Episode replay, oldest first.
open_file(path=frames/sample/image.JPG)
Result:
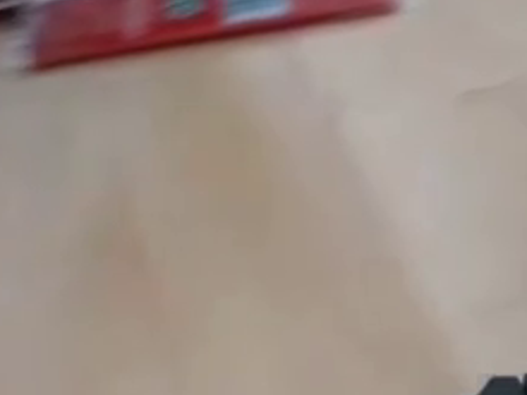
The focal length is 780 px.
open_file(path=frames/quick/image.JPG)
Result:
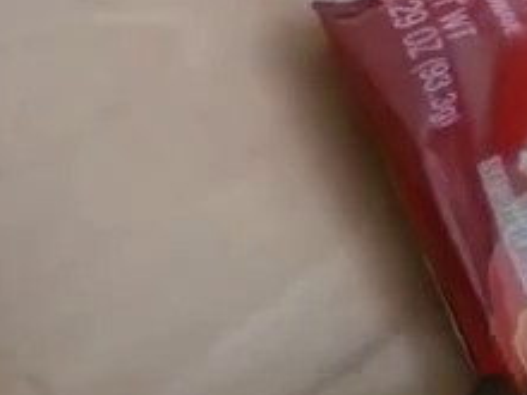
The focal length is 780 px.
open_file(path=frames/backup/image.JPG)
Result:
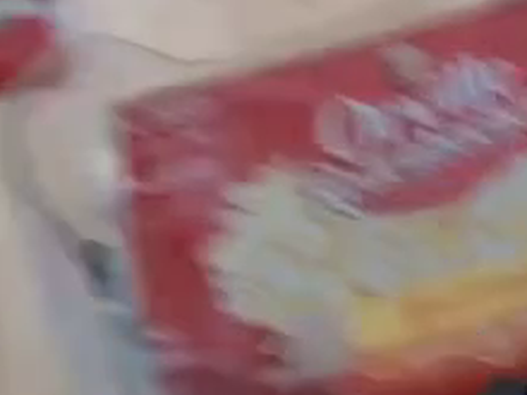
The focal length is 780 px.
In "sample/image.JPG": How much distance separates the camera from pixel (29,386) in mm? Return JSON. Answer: {"answer_mm": 221}
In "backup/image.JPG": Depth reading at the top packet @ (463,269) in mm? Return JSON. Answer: {"answer_mm": 175}
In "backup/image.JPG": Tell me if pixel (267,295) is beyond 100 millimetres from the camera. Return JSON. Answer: {"answer": true}
